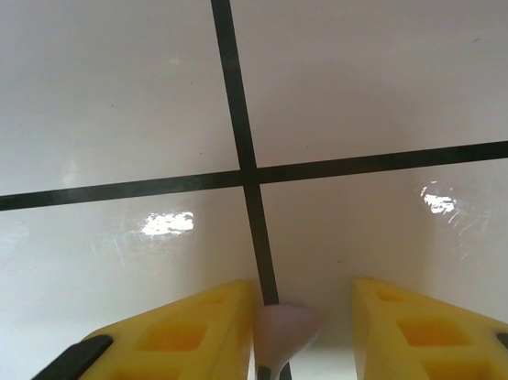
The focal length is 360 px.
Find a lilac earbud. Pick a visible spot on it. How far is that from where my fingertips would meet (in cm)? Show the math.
Where the fingertips would meet: pixel (301, 297), depth ≈ 9.3 cm
Lilac earbud: pixel (286, 326), depth ≈ 9.1 cm
Forward = object depth − fingertip depth = 9.1 − 9.3 = -0.2 cm
Right of the fingertips ≈ -0.4 cm
Down from the fingertips ≈ 0.7 cm
Distance = √(forward² + right² + down²) = √((-0.2)² + (-0.4)² + 0.7²) = 0.8 cm
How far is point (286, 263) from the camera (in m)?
0.091
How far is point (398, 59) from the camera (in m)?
0.076
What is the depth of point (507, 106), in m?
0.077
